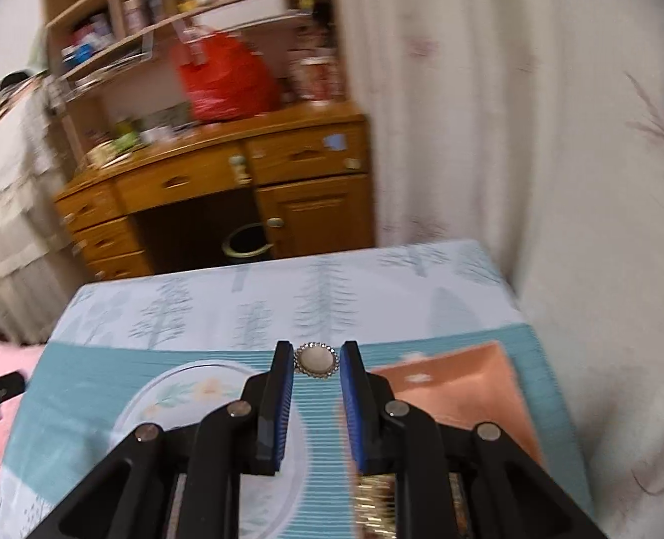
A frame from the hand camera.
Question: Can you tell how far the spot at pixel (366, 354) is from the camera?
Answer: 11.0 in

Question: Can you tell how far the spot at pixel (302, 226) is from the camera?
Answer: 38.2 in

Question: Can you tell how far the spot at pixel (303, 458) is from the camera?
Answer: 8.2 in

Question: Can you tell how far the spot at pixel (378, 319) is from the camera?
Answer: 12.2 in

Question: Can you tell how far the spot at pixel (87, 288) is from the camera?
Answer: 16.4 in

Question: Can you tell how far the spot at pixel (216, 277) is from the camera?
Answer: 15.4 in

Question: In this picture, how far from the camera is the spot at pixel (506, 64)?
Answer: 9.4 in

Question: What's the distance between the spot at pixel (366, 354) and the spot at pixel (302, 226)?
Answer: 29.0 in

